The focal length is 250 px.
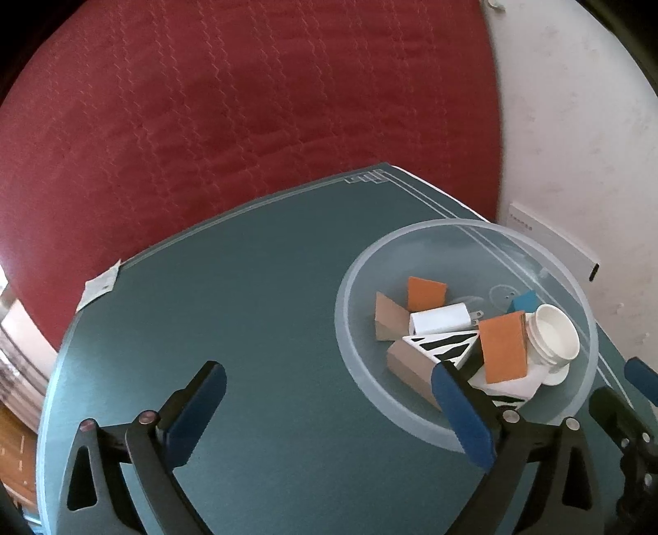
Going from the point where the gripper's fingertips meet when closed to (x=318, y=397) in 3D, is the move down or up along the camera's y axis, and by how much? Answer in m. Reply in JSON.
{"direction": "down", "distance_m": 0.050}

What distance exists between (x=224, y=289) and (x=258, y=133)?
1.088 feet

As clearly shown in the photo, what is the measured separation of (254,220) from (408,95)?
1.496 ft

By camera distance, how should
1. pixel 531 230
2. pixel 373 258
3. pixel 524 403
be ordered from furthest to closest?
pixel 531 230 > pixel 373 258 > pixel 524 403

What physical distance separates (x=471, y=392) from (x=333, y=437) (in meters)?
0.12

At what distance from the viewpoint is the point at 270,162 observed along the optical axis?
461mm

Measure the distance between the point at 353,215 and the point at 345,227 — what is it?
33 mm

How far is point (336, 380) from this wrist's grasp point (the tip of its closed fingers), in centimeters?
6.8

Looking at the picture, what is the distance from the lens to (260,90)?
1.231 ft

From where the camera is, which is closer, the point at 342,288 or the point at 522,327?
the point at 522,327

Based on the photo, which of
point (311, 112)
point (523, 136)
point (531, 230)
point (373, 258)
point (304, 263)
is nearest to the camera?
point (373, 258)

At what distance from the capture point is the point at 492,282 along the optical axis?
207 millimetres

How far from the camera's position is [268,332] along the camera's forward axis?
231 mm

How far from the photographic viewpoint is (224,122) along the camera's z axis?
0.39 metres

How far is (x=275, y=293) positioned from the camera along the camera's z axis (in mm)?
267

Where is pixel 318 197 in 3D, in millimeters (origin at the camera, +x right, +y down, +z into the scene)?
(-24, -152, 421)

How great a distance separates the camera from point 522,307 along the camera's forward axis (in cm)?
15.6

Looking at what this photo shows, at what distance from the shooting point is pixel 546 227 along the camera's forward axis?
603 millimetres

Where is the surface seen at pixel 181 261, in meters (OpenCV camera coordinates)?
(-0.252, -0.040, 0.368)

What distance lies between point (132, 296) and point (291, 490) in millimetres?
389

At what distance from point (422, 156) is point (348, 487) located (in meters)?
0.64

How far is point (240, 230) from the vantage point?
1.292 ft

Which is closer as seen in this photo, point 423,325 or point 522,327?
point 522,327

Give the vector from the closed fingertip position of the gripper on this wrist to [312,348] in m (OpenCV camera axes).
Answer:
(-0.017, 0.019, 0.080)

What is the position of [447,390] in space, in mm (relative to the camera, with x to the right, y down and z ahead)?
(46, 42, 89)

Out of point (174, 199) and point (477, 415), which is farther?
point (174, 199)

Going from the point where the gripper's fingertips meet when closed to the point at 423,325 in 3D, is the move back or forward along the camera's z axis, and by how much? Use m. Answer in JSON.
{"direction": "forward", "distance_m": 0.037}
